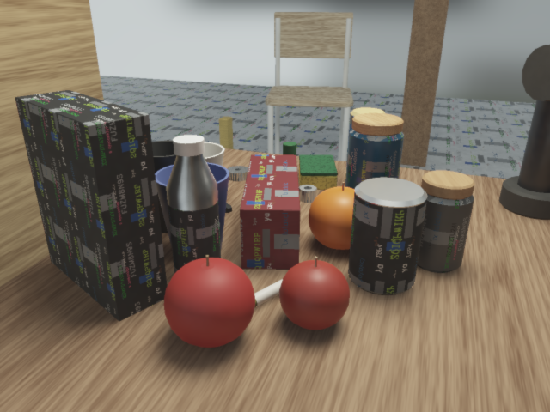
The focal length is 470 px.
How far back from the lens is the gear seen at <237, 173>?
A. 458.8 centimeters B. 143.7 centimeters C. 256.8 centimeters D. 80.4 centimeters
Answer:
D
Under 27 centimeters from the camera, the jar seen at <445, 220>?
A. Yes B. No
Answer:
B
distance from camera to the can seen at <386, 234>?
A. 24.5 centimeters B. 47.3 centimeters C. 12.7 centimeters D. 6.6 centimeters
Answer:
B
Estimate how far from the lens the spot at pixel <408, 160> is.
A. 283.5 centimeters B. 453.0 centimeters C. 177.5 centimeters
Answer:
A
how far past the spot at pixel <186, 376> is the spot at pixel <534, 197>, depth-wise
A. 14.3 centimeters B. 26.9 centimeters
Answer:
B
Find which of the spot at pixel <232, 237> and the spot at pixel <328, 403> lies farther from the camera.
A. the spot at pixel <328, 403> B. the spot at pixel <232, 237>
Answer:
B
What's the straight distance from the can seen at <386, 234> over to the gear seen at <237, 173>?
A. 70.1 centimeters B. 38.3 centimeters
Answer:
B
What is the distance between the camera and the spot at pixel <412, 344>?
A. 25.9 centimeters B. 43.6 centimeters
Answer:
B
